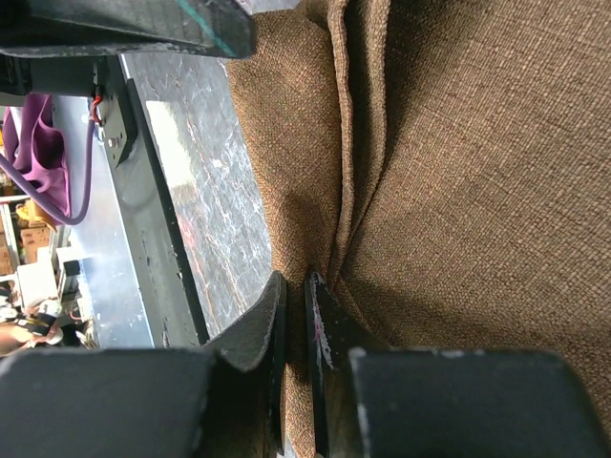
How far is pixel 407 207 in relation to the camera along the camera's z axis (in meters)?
0.122

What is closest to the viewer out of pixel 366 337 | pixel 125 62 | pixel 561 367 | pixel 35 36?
pixel 561 367

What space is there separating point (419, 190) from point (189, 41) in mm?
85

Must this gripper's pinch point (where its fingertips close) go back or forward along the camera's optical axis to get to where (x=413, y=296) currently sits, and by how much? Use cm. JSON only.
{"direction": "back", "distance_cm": 2.4}

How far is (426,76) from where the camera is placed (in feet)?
0.362

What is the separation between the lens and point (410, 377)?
1.30 inches

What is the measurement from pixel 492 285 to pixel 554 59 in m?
0.059

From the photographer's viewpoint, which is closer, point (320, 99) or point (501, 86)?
point (501, 86)

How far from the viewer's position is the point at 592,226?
85mm

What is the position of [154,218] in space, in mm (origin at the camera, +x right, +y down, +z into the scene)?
(-131, -10, 325)

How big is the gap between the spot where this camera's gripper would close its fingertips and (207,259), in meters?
0.123

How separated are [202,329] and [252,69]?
0.684 ft

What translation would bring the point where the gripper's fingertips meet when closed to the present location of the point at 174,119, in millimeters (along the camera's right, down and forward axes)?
(-90, -99, 114)

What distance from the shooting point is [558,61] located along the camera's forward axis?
3.35 inches

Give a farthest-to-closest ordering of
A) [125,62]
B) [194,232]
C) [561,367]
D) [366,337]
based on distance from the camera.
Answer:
1. [125,62]
2. [194,232]
3. [366,337]
4. [561,367]

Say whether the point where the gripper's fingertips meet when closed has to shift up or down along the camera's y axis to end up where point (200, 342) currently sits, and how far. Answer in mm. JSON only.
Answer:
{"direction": "down", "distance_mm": 66}

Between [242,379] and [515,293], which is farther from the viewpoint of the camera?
[515,293]

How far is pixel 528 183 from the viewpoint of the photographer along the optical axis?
0.094m

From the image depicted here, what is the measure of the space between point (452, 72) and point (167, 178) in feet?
0.782

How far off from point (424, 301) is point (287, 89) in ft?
0.286

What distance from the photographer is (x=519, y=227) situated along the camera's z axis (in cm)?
9.7

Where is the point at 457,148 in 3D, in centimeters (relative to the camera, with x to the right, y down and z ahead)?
(4.4, -2.4, 10.7)

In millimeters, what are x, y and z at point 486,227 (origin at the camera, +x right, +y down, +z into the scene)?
(51, -1, 103)

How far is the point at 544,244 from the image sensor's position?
0.093 meters

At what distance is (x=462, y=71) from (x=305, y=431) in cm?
13.6

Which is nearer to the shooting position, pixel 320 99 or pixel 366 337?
pixel 366 337

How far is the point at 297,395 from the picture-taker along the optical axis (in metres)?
0.140
